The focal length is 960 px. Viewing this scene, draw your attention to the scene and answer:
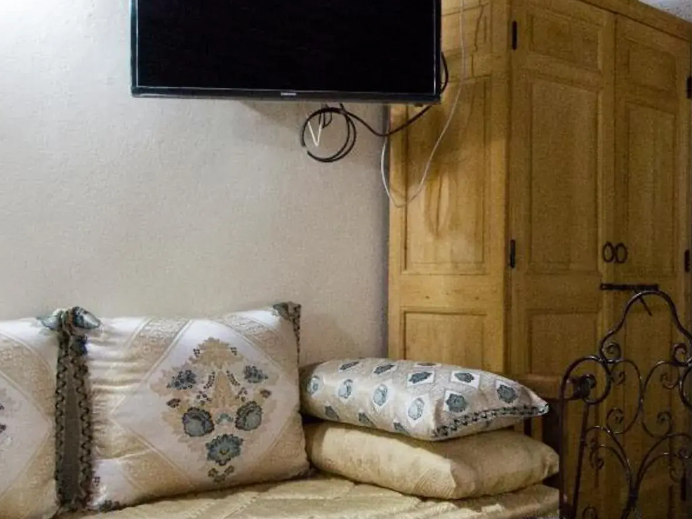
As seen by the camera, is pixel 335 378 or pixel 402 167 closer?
pixel 335 378

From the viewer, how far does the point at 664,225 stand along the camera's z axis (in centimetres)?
356

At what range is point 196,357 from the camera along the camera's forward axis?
2.61 metres

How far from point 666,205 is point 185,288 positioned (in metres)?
1.84

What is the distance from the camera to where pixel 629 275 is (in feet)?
11.1

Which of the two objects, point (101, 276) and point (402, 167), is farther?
point (402, 167)

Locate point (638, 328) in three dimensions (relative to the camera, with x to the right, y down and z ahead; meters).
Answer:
(1.08, 0.25, 3.40)

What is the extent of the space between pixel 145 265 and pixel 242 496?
2.43 feet

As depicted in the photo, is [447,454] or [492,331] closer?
[447,454]

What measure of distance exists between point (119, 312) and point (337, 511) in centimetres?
87

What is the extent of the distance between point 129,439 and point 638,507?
149 centimetres

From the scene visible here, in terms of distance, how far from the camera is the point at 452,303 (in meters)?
3.12

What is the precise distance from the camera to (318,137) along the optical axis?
10.7 feet

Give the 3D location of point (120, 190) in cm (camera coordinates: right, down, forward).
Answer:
(-61, -18, 283)

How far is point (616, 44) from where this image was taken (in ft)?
11.1

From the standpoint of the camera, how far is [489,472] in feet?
7.96

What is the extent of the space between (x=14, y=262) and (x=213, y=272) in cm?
58

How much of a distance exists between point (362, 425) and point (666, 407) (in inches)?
55.9

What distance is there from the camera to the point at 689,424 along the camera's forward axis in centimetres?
362

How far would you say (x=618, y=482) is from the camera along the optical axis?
3.25 meters

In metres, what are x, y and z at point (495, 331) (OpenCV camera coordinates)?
(0.47, 0.23, 2.96)
